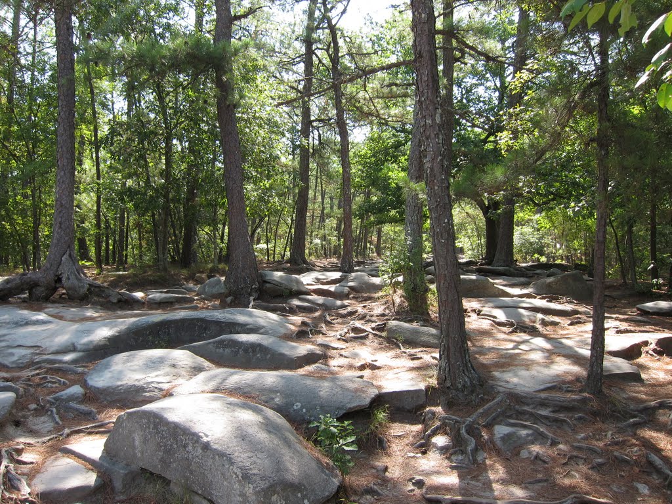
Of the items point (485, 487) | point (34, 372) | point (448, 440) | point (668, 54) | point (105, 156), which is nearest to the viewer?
point (668, 54)

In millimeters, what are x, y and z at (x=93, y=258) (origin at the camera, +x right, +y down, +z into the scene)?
(-14462, 411, 28375)

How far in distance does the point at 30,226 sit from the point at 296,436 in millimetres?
17251

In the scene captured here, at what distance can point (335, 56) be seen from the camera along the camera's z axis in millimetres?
16156

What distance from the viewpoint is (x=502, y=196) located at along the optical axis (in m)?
6.06

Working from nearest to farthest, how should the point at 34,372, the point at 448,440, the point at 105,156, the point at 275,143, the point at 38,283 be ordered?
1. the point at 448,440
2. the point at 34,372
3. the point at 38,283
4. the point at 275,143
5. the point at 105,156

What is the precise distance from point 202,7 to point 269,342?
1409 centimetres

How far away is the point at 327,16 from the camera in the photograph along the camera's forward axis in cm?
1577

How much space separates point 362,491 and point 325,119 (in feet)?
53.9

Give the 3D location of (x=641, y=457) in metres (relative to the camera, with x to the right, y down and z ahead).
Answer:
(2.72, 1.83, 4.23)

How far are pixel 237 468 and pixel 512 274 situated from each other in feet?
48.6

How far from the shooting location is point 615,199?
8.52m

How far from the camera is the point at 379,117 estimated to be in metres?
11.2

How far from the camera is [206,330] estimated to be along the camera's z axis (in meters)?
7.60

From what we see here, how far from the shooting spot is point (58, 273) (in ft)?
34.3

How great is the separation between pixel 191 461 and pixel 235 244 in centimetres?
838

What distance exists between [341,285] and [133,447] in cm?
956

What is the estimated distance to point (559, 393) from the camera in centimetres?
545

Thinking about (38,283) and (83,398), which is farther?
(38,283)

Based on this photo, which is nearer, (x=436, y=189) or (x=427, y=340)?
(x=436, y=189)

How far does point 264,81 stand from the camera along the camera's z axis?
14.7 meters

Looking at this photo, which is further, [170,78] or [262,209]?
[262,209]

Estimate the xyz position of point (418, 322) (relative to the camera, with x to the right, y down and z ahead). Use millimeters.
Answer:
(1547, 1325, 8938)
